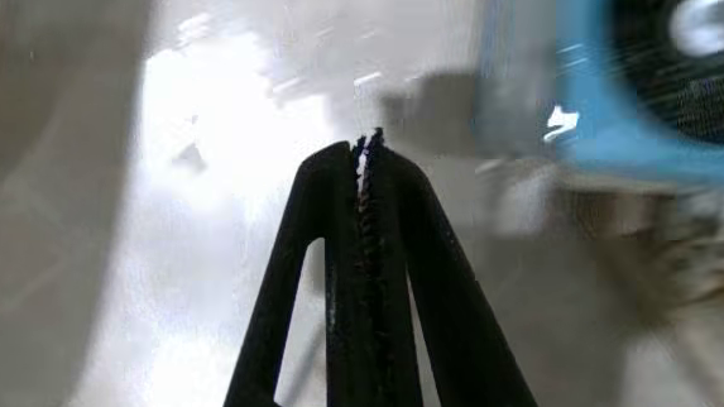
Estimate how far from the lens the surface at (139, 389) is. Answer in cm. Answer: roughly 42.4 cm
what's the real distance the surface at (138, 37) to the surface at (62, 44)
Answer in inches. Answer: roughly 1.5 in
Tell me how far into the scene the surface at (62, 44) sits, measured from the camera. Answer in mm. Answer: roughly 395 mm
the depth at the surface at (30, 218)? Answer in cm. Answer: roughly 40.7 cm
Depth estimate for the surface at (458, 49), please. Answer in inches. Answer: roughly 16.0 in
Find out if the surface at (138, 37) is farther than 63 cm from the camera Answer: no
